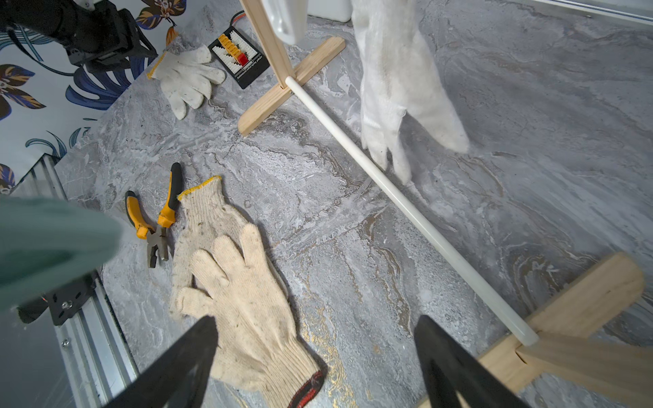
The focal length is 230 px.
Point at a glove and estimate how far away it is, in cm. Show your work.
Location: (184, 77)
Endpoints: (163, 93), (211, 58)
Size in the image = √((211 - 163)² + (93 - 58)²) = 59 px
Real size ≈ 12.3 cm
Depth = focal length × real size / size in the image = 230 × 12.3 / 59 = 47.9 cm
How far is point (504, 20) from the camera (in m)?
0.33
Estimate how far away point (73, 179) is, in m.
0.48
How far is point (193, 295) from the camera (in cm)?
30.7
